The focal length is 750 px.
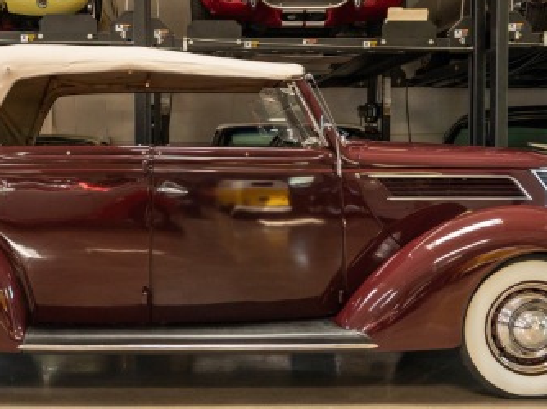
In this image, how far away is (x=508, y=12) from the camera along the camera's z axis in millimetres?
5592

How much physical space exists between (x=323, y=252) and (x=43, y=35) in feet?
9.32

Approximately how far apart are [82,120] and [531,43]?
5.69 m

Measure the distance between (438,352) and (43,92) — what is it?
2601 mm

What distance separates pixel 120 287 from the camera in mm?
3279

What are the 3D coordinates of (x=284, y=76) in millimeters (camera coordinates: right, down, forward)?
(45, -587, 3463)

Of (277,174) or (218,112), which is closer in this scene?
(277,174)

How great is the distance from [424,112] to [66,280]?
305 inches

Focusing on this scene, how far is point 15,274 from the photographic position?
3.18 meters

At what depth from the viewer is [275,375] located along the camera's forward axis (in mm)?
3743

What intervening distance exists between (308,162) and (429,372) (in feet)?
4.25

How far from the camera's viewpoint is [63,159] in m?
3.27

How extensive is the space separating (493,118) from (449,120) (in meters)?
4.92

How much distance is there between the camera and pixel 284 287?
133 inches

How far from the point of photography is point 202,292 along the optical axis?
3332 millimetres

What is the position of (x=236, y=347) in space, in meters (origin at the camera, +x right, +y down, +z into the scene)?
(-0.15, 0.59, 3.12)

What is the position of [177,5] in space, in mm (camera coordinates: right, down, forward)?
(-1239, -2570, 9638)

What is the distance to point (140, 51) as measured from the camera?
3.40 meters

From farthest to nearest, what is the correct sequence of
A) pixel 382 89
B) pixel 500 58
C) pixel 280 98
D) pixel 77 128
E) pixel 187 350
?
pixel 77 128 > pixel 382 89 > pixel 500 58 > pixel 280 98 > pixel 187 350

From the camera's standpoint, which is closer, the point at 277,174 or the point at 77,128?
the point at 277,174

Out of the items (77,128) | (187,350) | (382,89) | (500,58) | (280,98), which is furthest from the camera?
(77,128)

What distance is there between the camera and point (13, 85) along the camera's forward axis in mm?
3379

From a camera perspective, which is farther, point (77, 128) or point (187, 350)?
point (77, 128)
